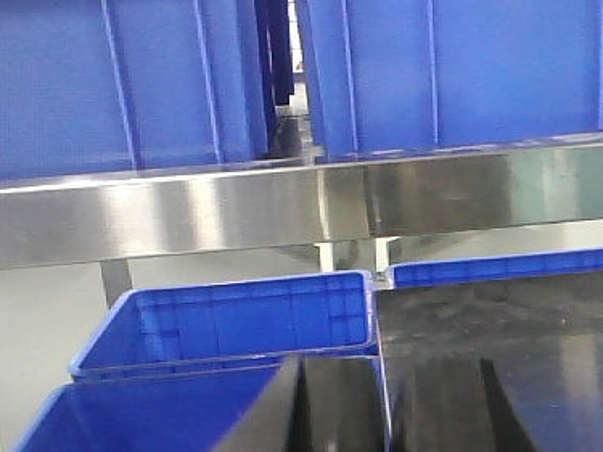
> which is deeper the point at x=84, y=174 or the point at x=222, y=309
The point at x=222, y=309.
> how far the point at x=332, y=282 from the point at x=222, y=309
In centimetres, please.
19.7 centimetres.
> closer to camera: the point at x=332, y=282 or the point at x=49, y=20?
The point at x=49, y=20.
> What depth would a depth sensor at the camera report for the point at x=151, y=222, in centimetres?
59.8 centimetres.
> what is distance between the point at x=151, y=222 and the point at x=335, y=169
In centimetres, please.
14.2 centimetres.
